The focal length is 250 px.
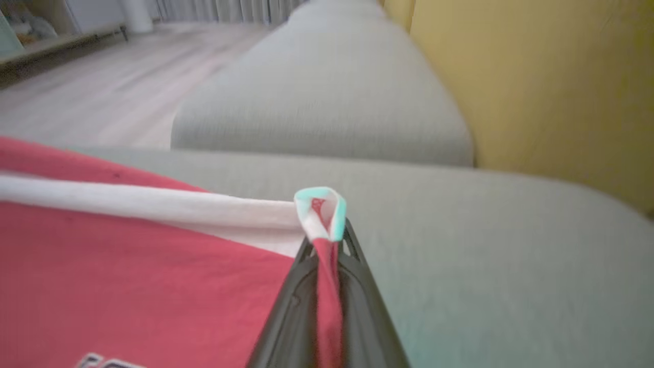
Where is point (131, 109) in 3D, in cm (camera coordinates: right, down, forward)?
(-96.7, -47.1, 121.6)

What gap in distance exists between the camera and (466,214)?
0.739 ft

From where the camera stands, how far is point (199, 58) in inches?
72.14

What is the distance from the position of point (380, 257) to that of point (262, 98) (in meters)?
0.38

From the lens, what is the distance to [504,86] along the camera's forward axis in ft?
1.32

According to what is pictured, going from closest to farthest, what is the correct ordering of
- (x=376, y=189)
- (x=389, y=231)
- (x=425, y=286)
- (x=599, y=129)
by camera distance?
1. (x=425, y=286)
2. (x=389, y=231)
3. (x=376, y=189)
4. (x=599, y=129)

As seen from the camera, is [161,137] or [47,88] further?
[47,88]

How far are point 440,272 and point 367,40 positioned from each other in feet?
2.64

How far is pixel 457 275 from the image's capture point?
17.5cm

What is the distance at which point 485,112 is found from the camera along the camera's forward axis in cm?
44.4

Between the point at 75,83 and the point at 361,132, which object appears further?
the point at 75,83

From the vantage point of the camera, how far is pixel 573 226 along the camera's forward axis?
22.6 centimetres

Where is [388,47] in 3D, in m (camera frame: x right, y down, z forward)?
(0.177, -0.454, 0.722)

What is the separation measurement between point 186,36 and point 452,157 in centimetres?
292.7

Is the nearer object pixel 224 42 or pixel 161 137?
pixel 161 137

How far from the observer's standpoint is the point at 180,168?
10.28 inches

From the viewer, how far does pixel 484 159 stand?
443 mm

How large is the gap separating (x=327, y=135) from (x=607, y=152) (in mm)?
403

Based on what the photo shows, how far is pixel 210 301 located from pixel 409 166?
0.25 m

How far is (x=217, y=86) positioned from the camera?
492 millimetres

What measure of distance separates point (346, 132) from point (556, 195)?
0.28 metres

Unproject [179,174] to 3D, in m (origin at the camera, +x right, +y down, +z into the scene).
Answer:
(-0.149, -0.030, 0.251)

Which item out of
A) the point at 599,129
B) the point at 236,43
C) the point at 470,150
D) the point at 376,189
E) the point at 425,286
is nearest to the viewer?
the point at 425,286
